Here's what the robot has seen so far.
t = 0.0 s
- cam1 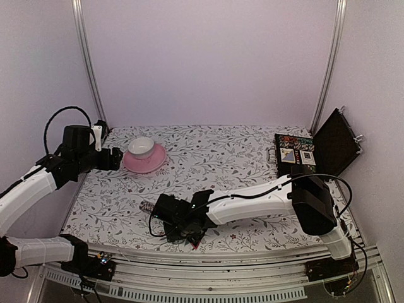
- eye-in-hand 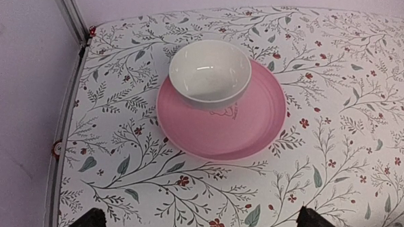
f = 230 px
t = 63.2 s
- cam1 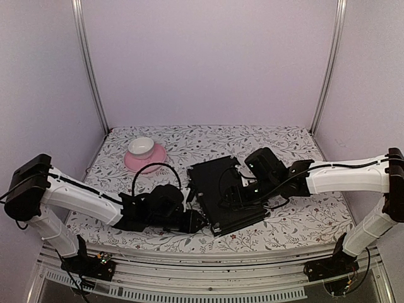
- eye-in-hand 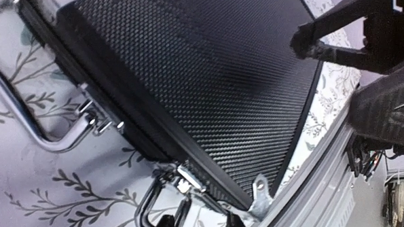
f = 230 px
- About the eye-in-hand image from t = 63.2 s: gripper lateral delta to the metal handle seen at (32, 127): Left: 98mm.
